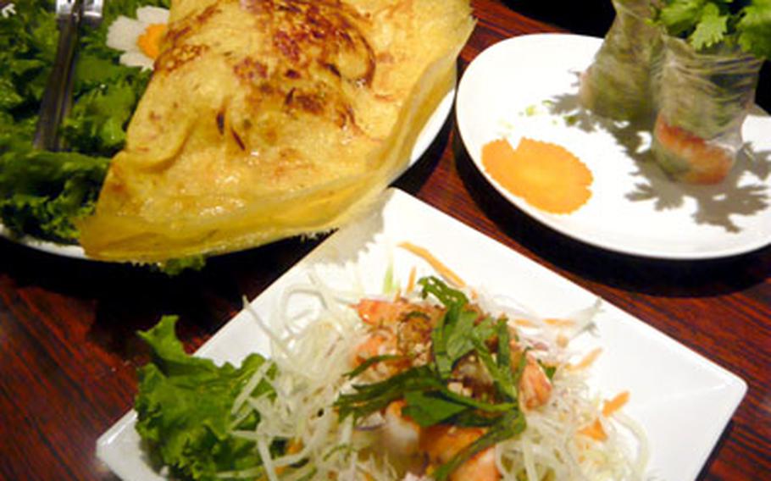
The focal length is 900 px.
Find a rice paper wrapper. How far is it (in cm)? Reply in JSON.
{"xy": [702, 109], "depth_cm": 36.1}
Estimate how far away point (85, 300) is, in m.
0.33
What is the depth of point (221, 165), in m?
0.34
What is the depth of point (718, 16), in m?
0.33
